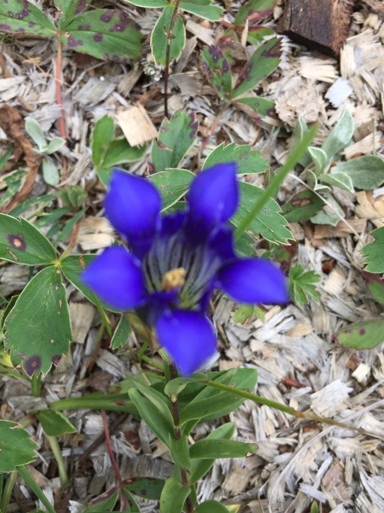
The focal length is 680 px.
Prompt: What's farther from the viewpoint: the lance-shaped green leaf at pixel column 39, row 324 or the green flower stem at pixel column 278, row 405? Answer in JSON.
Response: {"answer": "lance-shaped green leaf"}

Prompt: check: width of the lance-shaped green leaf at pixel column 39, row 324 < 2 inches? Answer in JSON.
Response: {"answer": true}

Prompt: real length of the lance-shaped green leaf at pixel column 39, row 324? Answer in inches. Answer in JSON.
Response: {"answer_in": 1.5}

